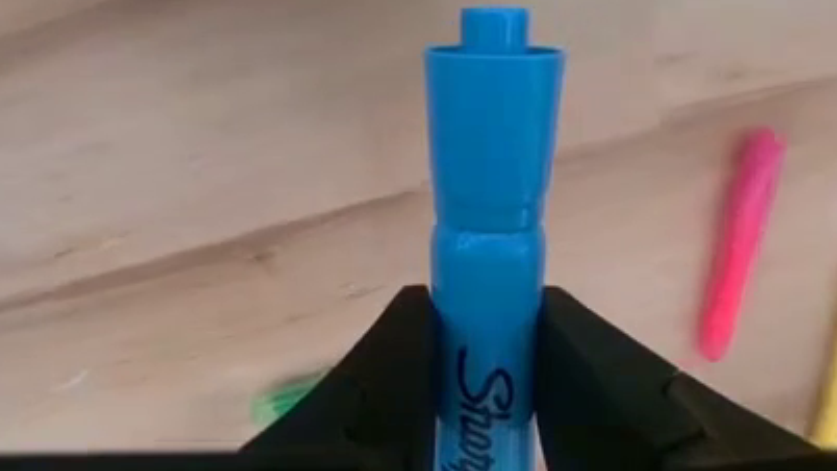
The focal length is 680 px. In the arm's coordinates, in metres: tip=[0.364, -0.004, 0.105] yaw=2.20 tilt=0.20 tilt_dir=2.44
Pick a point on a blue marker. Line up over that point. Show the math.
Blue marker: pixel (482, 242)
Where the gripper would land: (390, 162)
Gap right in the image ≈ -0.005 m (as if seen from straight overhead; perspective puts the point's pixel right of the landing spot)
Gap up in the image ≈ 0.020 m (as if seen from straight overhead; perspective puts the point's pixel below the landing spot)
Image right, in the arm's axes = (cos(yaw), sin(yaw)) = (cos(2.20), sin(2.20)) = (-0.589, 0.808)
Image up, in the arm's axes = (-sin(yaw), cos(yaw)) = (-0.808, -0.589)
Move = gap right × image right + gap up × image up = -0.005 × (-0.589, 0.808) + 0.020 × (-0.808, -0.589) = (-0.013, -0.016) m
Target = tip + move = (0.364, -0.004) + (-0.013, -0.016) = (0.351, -0.020) m
Distance to move = √((-0.013)² + (-0.016)²) = 0.021 m
Lined up to begin with (within 0.02 m)? 0.021 ≥ 0.02, so no
